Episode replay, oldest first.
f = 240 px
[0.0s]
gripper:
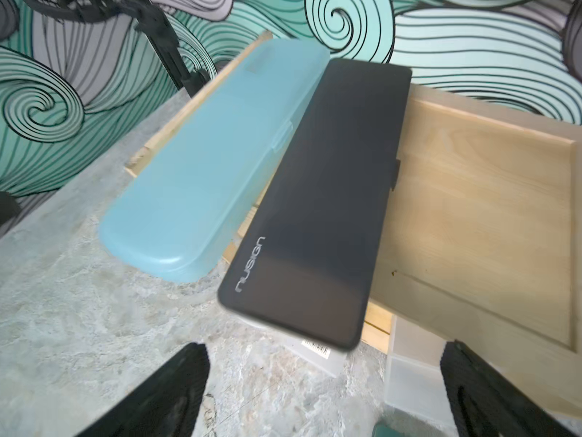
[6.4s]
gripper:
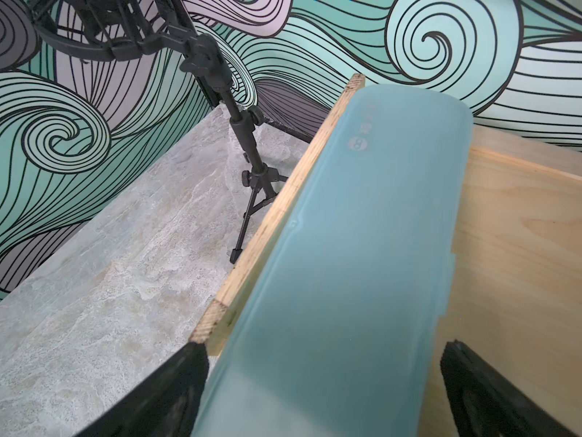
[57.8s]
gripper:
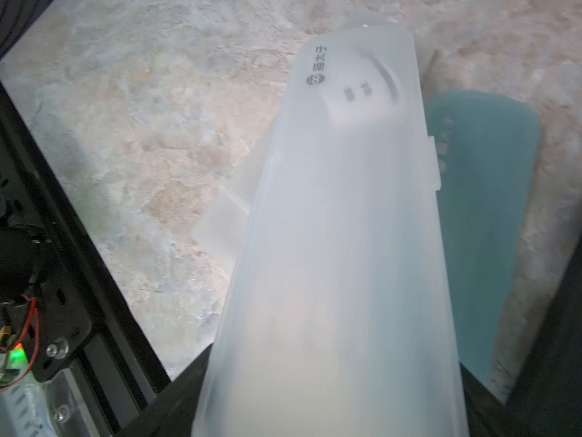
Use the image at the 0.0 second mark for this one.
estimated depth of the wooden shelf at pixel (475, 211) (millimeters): 142
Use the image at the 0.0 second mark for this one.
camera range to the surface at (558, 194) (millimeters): 136
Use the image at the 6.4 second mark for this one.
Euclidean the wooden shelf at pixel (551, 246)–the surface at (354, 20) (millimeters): 281
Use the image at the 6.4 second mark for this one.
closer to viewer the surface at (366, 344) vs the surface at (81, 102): surface at (366, 344)
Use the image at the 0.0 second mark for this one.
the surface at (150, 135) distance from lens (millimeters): 559
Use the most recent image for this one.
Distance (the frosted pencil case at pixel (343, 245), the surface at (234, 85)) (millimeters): 197
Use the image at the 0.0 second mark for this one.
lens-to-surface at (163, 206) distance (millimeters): 169
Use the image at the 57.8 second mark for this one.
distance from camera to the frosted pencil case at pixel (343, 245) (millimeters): 95
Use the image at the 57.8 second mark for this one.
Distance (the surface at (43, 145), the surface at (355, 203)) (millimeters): 357
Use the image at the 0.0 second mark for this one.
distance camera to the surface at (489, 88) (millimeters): 289
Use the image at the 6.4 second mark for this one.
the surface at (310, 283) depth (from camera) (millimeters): 118
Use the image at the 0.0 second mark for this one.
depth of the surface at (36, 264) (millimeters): 443
